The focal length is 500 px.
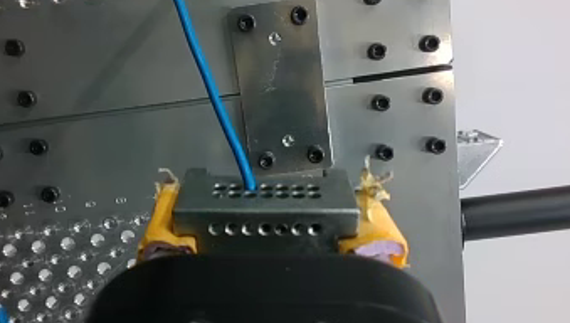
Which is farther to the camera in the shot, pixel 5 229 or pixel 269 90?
pixel 5 229

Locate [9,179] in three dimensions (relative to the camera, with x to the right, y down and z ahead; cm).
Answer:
(-17.6, 1.1, 31.9)

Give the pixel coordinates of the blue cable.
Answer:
(204, 73)

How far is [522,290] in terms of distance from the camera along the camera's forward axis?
1.213 ft

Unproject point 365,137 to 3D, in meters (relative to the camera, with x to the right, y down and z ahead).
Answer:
(0.050, -0.015, 0.313)

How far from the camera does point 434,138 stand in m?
0.312

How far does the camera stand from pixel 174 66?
30.5 cm

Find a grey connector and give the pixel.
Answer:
(263, 194)

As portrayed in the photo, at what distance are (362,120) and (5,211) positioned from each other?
9.28 inches

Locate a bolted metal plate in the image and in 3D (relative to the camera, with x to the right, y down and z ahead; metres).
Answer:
[279,73], at (-0.003, -0.052, 0.300)

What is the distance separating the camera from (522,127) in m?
0.358

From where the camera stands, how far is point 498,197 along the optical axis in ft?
1.179

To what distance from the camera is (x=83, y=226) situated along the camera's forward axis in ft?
1.067

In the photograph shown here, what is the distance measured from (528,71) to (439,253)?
137 millimetres

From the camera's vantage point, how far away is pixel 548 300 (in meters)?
0.372

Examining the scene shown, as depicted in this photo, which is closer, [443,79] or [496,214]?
[443,79]

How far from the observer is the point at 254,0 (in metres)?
0.297

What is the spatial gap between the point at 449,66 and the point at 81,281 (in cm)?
27.2

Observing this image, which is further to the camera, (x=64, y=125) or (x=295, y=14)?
(x=64, y=125)
